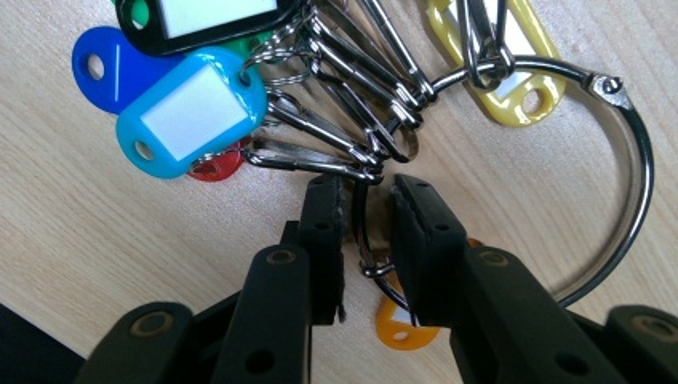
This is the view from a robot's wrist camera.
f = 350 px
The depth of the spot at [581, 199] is 4.2 in.
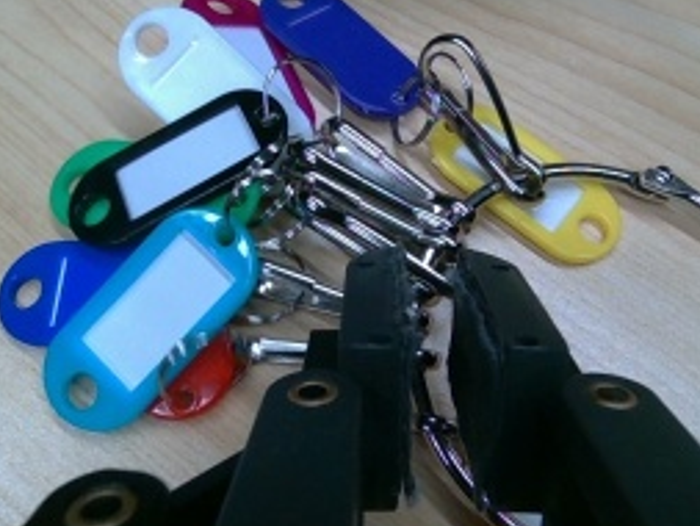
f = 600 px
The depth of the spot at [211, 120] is 4.8 in.
